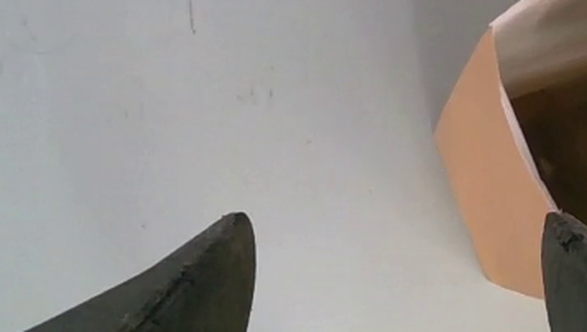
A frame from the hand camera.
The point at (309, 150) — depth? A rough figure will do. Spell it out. Five hundred six millimetres.
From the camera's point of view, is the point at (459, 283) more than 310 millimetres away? Yes.
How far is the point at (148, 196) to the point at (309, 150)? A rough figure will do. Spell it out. One hundred seventeen millimetres.
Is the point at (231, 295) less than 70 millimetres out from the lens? No.
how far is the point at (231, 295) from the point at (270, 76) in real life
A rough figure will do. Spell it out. Three hundred ninety-five millimetres.
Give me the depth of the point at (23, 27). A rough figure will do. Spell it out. Five hundred thirty-seven millimetres.
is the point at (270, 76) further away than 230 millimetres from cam Yes.
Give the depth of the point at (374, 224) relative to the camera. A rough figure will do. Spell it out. Four hundred ninety-seven millimetres.
